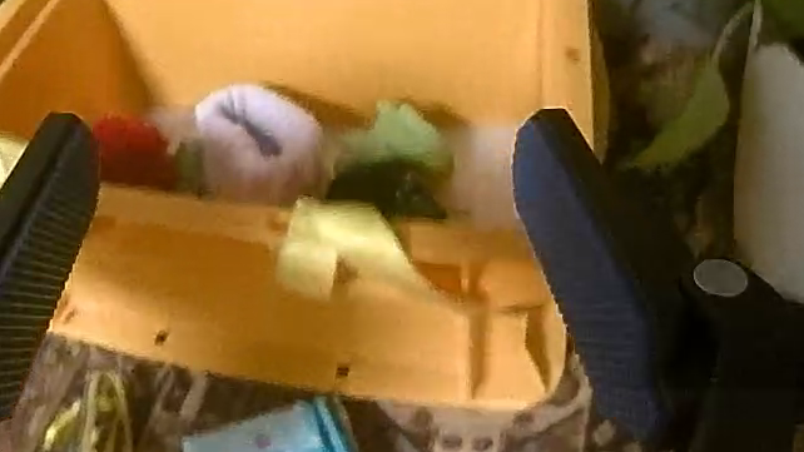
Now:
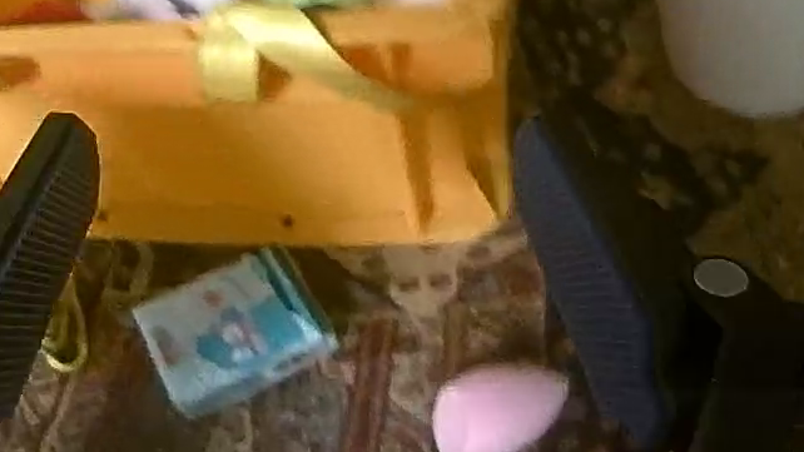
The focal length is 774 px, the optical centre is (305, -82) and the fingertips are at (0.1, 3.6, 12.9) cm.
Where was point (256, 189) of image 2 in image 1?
[314, 332]
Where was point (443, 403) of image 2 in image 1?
out of view
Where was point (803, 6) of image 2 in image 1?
out of view
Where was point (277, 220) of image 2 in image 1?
[332, 368]
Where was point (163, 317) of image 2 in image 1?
[211, 451]
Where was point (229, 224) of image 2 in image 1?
[285, 365]
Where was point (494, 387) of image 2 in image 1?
out of view
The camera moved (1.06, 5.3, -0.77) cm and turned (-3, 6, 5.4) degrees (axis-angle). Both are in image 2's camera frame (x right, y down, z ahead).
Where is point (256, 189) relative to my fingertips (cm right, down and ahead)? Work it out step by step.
Same point in image 1: (314, 332)
Lens distortion: too large to triangulate
Depth by eye ≈ 32.9 cm
Right of the camera ≈ -2.2 cm
Down from the camera ≈ 12.1 cm
Offset = (right, down, depth) - fingertips = (-2.2, 12.1, 32.9) - (0.1, 3.6, 12.9) = (-2.3, 8.5, 20.0) cm
Between the fingers? no
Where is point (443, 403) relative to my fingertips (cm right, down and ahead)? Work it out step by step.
Same point in image 1: out of view, so can't triangulate
Depth by eye ≈ 24.2 cm
Right of the camera ≈ 5.1 cm
Down from the camera ≈ 17.9 cm
Offset = (right, down, depth) - fingertips = (5.1, 17.9, 24.2) - (0.1, 3.6, 12.9) = (5.0, 14.3, 11.3) cm
Between the fingers? no
